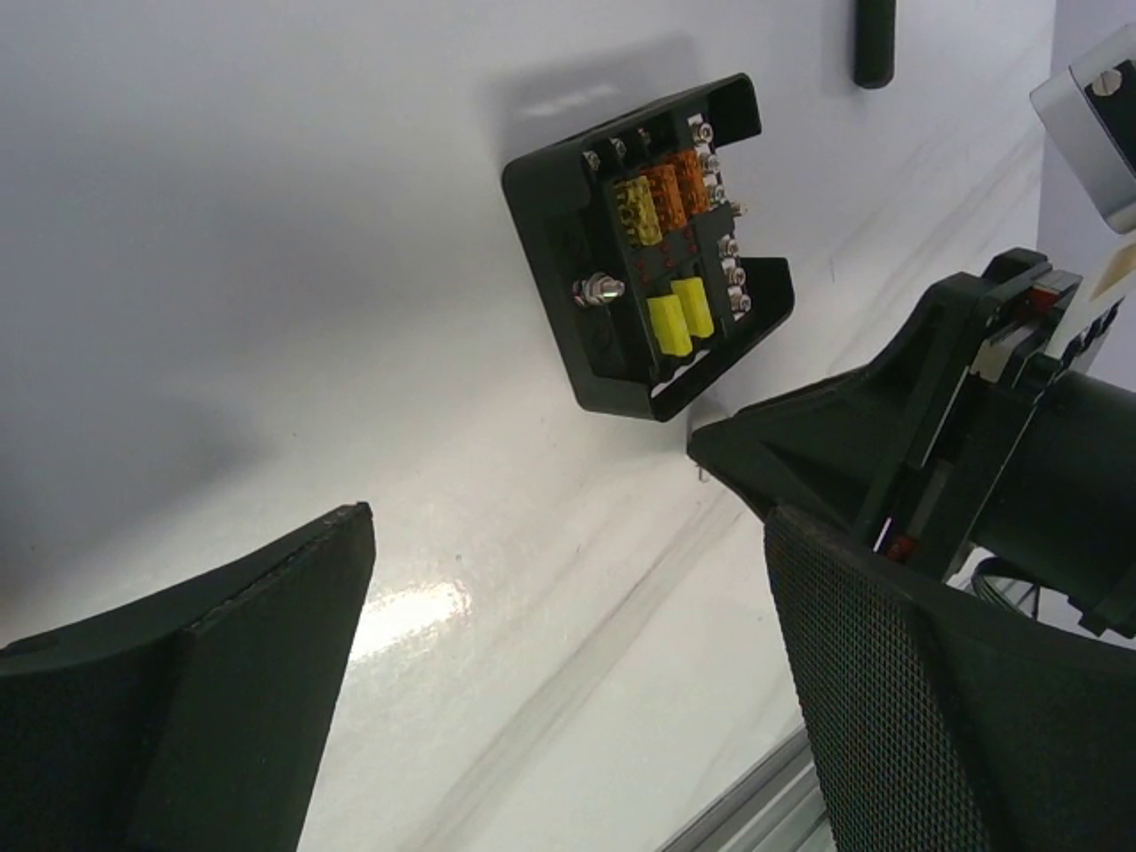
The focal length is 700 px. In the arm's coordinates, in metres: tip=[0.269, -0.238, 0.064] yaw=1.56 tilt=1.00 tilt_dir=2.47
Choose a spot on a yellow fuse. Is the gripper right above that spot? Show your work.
Yellow fuse: at (668, 320)
Spot straight below the gripper: (398, 471)
Offset right in the picture ~ 0.075 m
Offset up in the picture ~ 0.041 m
Picture right, in the arm's axes = (cos(yaw), sin(yaw)) = (cos(1.56), sin(1.56)) = (0.011, 1.000)
Picture up, in the arm's axes = (-sin(yaw), cos(yaw)) = (-1.000, 0.011)
Move = offset right * picture right + offset up * picture up = 0.075 * (0.011, 1.000) + 0.041 * (-1.000, 0.011) = (-0.040, 0.075) m
Goal = tip + move = (0.269, -0.238) + (-0.040, 0.075) = (0.229, -0.163) m
Distance to move = sqrt((-0.040)**2 + 0.075**2) = 0.085 m
Lined up (within 0.02 m)? 0.085 >= 0.02, so no
